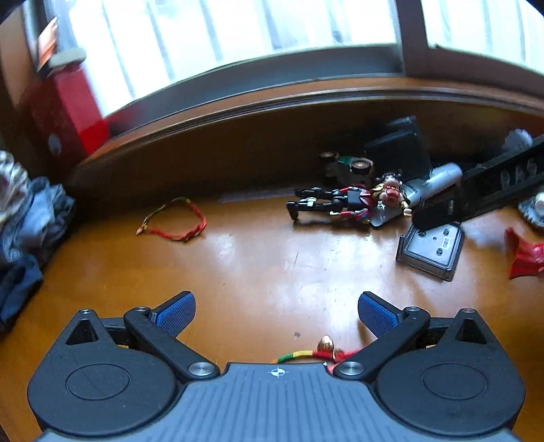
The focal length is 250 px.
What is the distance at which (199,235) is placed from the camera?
10.33 inches

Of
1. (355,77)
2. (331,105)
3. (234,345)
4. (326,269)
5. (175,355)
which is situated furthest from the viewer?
(355,77)

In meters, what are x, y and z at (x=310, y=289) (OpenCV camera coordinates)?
(0.024, 0.042, 0.185)

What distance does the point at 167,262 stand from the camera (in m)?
0.243

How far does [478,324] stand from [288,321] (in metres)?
0.125

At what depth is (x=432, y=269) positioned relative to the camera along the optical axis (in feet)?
0.542

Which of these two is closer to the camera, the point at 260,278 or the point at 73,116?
the point at 260,278

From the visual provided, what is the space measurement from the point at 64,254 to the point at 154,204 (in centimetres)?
19.7

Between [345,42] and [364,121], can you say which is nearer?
[364,121]

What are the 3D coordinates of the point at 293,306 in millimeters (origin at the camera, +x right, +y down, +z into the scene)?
(11, 52, 177)

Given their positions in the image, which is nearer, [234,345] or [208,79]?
[234,345]

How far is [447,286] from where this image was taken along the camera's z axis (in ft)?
0.510

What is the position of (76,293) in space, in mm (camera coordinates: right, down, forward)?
(-253, 75, 238)

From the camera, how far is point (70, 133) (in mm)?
327

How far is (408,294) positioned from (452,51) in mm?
357

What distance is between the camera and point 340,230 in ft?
0.731

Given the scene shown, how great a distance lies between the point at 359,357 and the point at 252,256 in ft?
0.544

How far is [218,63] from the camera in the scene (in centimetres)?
42.5

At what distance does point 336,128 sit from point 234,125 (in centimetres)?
11.4

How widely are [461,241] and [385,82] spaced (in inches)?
8.45

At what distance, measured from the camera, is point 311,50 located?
0.312 meters

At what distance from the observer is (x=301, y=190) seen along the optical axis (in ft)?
0.828

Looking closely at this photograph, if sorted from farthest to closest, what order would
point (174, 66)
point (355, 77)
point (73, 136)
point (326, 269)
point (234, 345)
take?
point (174, 66), point (73, 136), point (355, 77), point (326, 269), point (234, 345)
